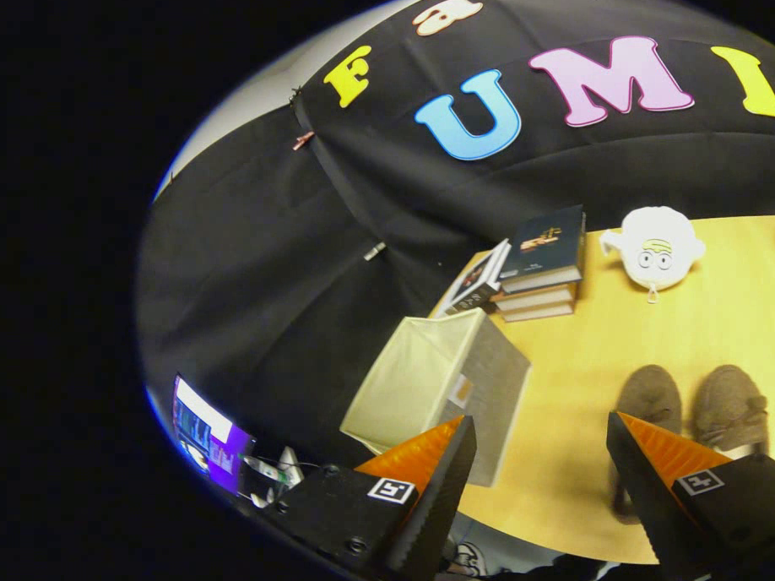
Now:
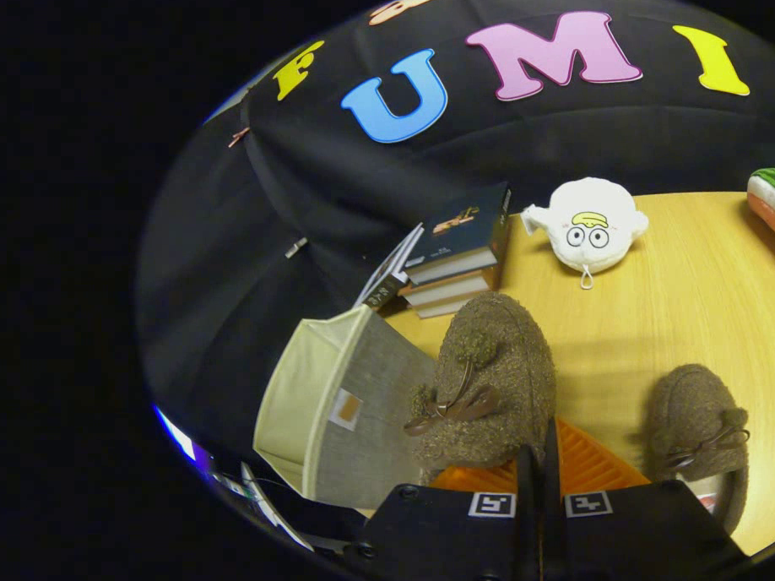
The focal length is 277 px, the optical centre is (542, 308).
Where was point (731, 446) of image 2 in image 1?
[755, 423]
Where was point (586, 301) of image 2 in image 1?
[651, 313]
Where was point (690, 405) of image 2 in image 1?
[726, 394]
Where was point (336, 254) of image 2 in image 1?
[413, 260]
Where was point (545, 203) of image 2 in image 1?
[616, 226]
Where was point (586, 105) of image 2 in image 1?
[647, 132]
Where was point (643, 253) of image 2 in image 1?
[700, 274]
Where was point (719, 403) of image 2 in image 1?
[747, 393]
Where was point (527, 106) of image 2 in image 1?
[593, 132]
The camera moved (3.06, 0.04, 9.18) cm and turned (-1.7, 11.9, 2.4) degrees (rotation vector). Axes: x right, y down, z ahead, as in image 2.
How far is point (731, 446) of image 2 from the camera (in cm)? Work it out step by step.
Match in image 1: (755, 423)
Lens distortion: too large to triangulate
Depth by eye ~ 14.3 cm
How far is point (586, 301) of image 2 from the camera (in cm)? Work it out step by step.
Match in image 1: (651, 313)
Lens distortion: small
Without the rotation = (651, 313) rotated by (1.7, -11.9, -2.4) degrees = (589, 302)
Parallax in x = 589 - 586 = 3 px, too small to triangulate
Depth by eye ~ 39.9 cm
